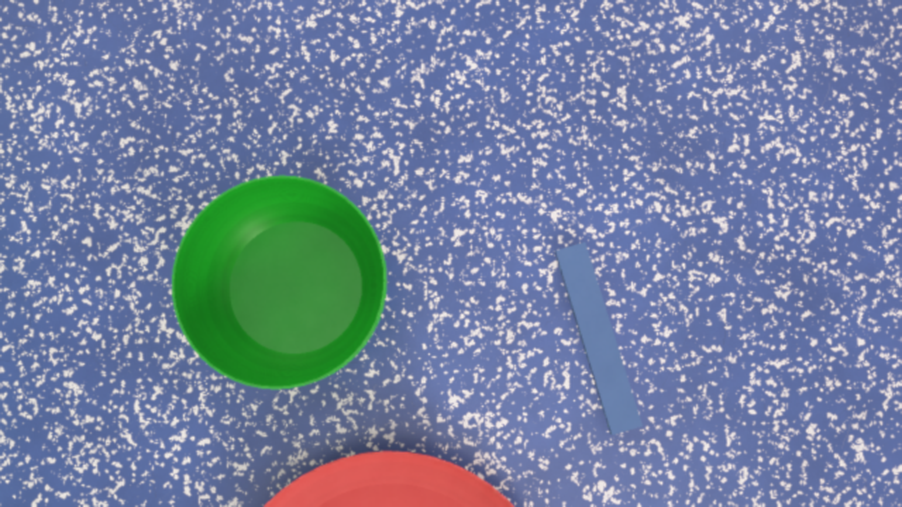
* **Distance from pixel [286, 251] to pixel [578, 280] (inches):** 6.5
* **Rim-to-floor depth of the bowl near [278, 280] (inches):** 1.6
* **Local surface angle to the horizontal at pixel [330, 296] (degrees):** 0
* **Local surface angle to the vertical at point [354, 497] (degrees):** 89
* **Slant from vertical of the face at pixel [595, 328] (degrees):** 90
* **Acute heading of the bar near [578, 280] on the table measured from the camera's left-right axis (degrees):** 74
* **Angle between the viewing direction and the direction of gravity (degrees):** 7
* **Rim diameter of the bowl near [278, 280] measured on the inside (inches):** 4.1
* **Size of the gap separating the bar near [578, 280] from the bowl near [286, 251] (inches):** 3.9
